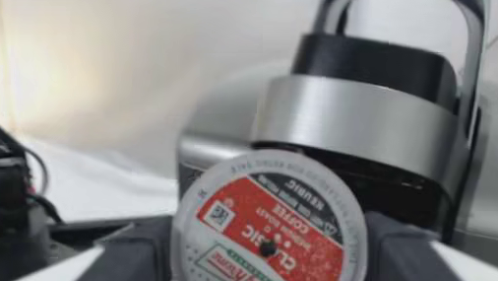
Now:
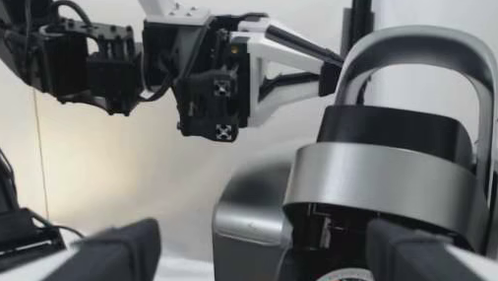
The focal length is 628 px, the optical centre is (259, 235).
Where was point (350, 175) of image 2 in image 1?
[323, 114]
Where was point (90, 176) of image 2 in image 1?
[56, 86]
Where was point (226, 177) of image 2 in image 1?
[200, 93]
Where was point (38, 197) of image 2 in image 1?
[2, 106]
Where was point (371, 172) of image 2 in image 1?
[345, 111]
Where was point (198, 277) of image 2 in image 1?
[169, 196]
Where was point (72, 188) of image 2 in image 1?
[37, 98]
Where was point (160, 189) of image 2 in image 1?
[131, 103]
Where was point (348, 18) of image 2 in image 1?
out of view
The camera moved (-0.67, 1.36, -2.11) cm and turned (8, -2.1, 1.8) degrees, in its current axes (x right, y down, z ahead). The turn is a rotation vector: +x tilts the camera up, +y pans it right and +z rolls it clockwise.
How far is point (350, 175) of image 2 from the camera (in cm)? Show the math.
In image 1: (323, 114)
Lens distortion: small
Without the rotation = (323, 114) rotated by (-8, 2.1, -1.8) degrees = (343, 201)
Shift in y = 201 - 175 = 26 px
Pixels from centre = 201 - 235 = -34 px
Depth = (focal length · move down - pixels from centre · move ahead) / shift = (628 · 1.36 - (-34) · (-2.11)) / 26 = (854.08 - 71.74) / 26 = 782.34 / 26 = 30.1 cm
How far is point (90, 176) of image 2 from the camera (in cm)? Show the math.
In image 1: (56, 86)
Lens distortion: small
Without the rotation = (56, 86) rotated by (-8, 2.1, -1.8) degrees = (82, 183)
Shift in x = 82 - 90 = -8 px, too small to triangulate
Depth by eye ≈ 102.8 cm
